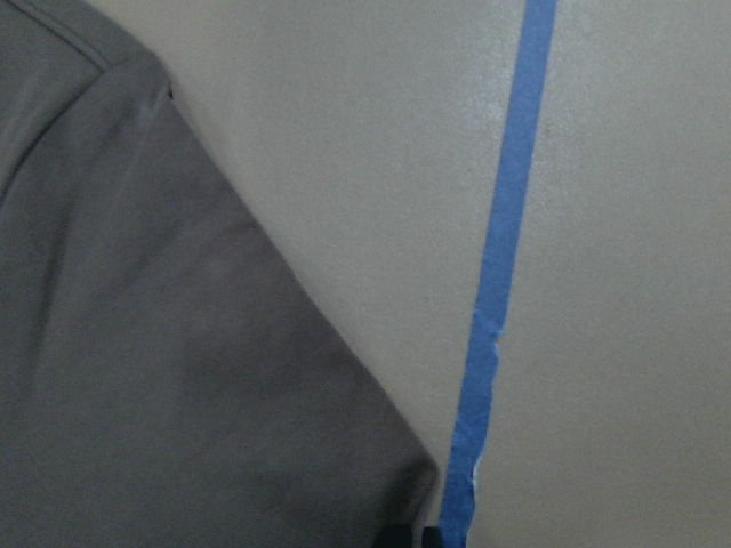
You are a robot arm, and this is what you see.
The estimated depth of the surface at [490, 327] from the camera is 16.4 centimeters.
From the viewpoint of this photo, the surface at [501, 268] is 16.7 centimeters away.
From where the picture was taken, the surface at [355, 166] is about 17.4 centimeters away.
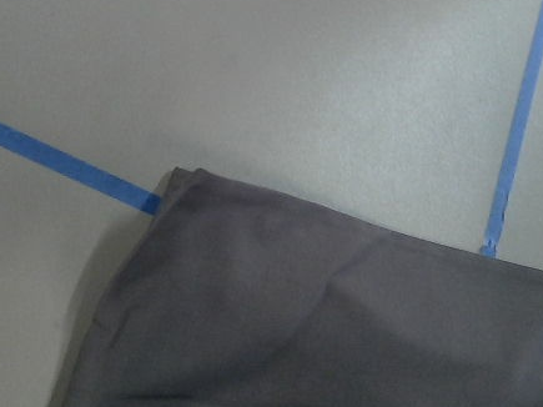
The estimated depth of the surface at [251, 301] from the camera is 28.2 centimeters.
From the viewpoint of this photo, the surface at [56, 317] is 25.4 centimeters away.
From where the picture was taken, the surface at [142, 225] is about 27.4 centimeters away.
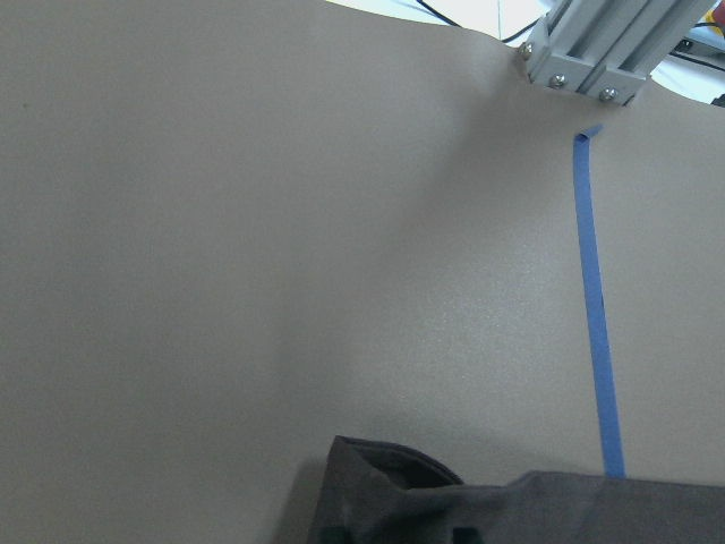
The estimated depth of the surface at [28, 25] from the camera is 25.4 centimeters.
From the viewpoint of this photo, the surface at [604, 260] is 27.3 centimeters away.
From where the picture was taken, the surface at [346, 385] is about 21.5 centimeters away.
